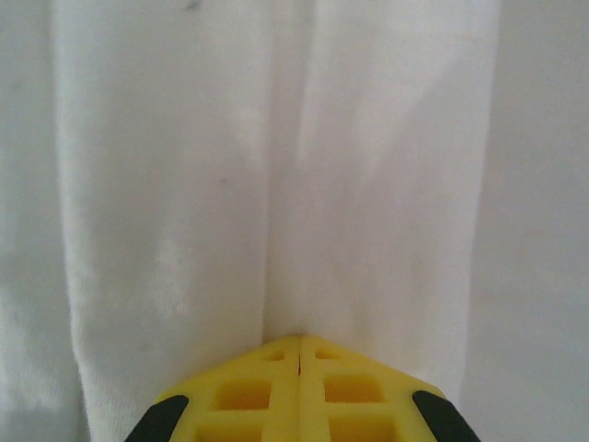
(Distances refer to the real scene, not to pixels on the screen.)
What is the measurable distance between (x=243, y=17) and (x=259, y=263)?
0.059m

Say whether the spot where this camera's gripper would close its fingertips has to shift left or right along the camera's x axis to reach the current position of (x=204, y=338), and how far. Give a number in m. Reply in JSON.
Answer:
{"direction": "left", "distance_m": 0.023}

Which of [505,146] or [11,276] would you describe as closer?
[11,276]

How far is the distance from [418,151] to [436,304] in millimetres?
43

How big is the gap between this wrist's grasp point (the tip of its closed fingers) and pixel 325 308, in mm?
13

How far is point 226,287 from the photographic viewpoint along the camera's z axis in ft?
0.287

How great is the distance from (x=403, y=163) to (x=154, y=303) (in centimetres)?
7.3

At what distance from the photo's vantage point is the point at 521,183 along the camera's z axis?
0.352 ft

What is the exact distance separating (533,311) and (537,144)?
0.052 m

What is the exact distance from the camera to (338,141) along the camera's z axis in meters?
0.093

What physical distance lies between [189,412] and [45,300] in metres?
0.049

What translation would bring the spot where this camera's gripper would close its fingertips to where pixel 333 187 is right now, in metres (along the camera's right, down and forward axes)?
(0.008, -0.043, 0.000)

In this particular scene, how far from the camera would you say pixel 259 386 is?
7.2cm

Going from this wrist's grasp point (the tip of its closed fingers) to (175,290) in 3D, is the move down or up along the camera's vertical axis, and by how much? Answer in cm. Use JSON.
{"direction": "up", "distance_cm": 1.9}

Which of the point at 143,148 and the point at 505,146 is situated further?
the point at 505,146

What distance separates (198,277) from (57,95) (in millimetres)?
51

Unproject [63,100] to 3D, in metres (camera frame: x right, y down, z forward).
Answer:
(-0.051, -0.026, 0.078)

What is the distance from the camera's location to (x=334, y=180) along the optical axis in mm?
94

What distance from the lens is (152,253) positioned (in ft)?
0.277

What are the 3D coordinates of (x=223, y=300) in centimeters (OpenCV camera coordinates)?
(-1.7, 1.9, 8.7)

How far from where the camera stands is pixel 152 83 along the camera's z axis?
3.19 inches

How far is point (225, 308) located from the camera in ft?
0.288

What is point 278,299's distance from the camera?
3.65 inches

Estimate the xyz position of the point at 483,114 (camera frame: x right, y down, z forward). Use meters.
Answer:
(0.054, -0.030, 0.103)
